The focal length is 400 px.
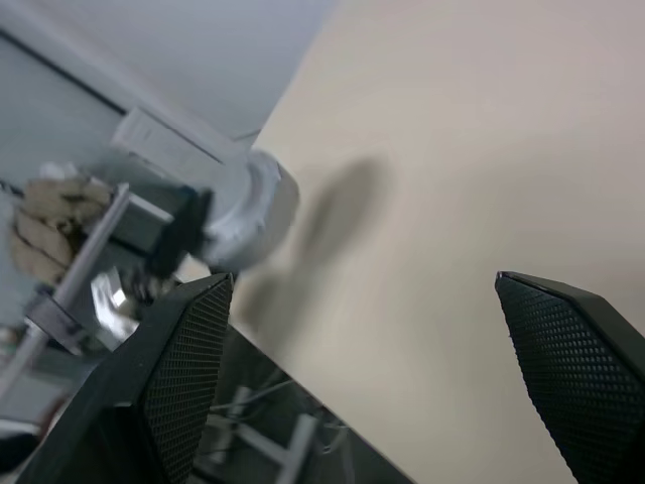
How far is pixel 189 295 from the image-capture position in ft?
0.259

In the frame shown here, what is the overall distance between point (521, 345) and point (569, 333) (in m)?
0.019

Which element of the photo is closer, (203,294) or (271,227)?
(203,294)

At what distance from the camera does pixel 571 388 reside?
0.234ft

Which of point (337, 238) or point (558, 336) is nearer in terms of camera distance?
point (558, 336)

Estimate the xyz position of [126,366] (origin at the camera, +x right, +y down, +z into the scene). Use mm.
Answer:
(-30, 19, 61)

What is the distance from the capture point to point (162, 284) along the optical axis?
30.1 centimetres

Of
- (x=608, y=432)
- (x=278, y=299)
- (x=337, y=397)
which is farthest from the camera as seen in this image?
(x=278, y=299)

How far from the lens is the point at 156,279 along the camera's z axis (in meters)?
0.299

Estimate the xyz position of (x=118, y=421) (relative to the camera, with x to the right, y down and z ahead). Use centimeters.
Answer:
(-2.9, 2.5, 5.6)

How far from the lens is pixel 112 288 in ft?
1.047

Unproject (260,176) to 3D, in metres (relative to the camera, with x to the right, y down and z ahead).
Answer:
(-0.043, -0.048, 0.280)

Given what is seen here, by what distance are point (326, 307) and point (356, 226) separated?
7.1cm

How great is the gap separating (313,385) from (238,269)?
9.9cm

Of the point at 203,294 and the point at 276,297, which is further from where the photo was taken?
the point at 276,297

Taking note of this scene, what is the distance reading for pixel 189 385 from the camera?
0.072 meters

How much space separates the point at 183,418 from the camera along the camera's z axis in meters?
0.068

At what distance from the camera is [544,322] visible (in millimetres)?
80

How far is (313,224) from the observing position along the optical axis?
377 millimetres

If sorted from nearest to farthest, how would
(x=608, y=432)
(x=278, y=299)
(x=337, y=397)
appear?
1. (x=608, y=432)
2. (x=337, y=397)
3. (x=278, y=299)

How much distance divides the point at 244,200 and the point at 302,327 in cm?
11.2

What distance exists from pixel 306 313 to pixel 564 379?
0.256 meters

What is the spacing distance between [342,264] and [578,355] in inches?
9.78
